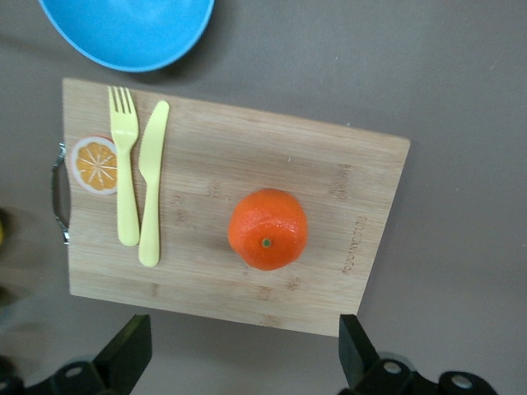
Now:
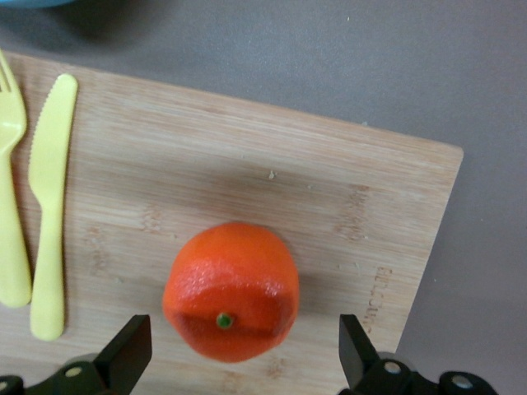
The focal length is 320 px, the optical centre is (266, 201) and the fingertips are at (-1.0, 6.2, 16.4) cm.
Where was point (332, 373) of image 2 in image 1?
[329, 285]
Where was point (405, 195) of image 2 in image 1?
[374, 170]
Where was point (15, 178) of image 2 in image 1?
[131, 166]
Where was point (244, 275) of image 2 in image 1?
[276, 218]
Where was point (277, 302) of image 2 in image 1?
[295, 234]
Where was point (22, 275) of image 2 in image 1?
[135, 225]
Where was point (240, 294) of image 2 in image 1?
[274, 229]
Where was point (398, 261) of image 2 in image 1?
[370, 212]
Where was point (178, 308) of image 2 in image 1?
[239, 236]
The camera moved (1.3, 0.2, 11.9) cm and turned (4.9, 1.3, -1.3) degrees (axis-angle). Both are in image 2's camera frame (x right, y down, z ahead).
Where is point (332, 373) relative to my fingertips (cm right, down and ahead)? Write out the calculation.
In image 1: (329, 285)
Lens distortion: small
With the camera's turn undone = (329, 285) rotated by (-4.9, -1.3, 1.3) degrees = (321, 316)
Disparity in y = 316 - 373 = -57 px
Pixels from centre = 316 - 201 = 115 px
Depth = (focal length * move down - pixels from centre * move ahead) / disparity = (320 * 0.2 - 115 * 11.9) / (-57) = (64 - 1368.5) / (-57) = -1304.5 / (-57) = 22.9 cm
Right of the camera = (x - centre x) * depth / focal length = (332 - 266) * 22.9 / 320 = 4.7 cm
Down from the camera = (y - centre y) * depth / focal length = (373 - 201) * 22.9 / 320 = 12.3 cm
From the fingertips = (right, down, depth) - fingertips = (4.7, 12.3, 22.9) - (-1.0, 6.2, 16.4) = (5.7, 6.1, 6.5) cm
Between the fingers? no
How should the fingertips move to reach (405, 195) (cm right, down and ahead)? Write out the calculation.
In image 1: (374, 170)
Lens distortion: small
With the camera's turn undone = (374, 170) rotated by (-4.9, -1.3, 1.3) degrees = (366, 200)
Disparity in x = 366 - 405 = -39 px
Pixels from centre = 366 - 266 = 100 px
Depth = (focal length * move right - pixels from centre * move ahead) / disparity = (320 * 1.3 - 100 * 11.9) / (-39) = (416 - 1190) / (-39) = -774 / (-39) = 19.8 cm
Right of the camera = (x - centre x) * depth / focal length = (405 - 266) * 19.8 / 320 = 8.6 cm
Down from the camera = (y - centre y) * depth / focal length = (195 - 201) * 19.8 / 320 = -0.4 cm
From the fingertips = (right, down, depth) - fingertips = (8.6, -0.4, 19.8) - (-1.0, 6.2, 16.4) = (9.6, -6.6, 3.4) cm
Between the fingers? no
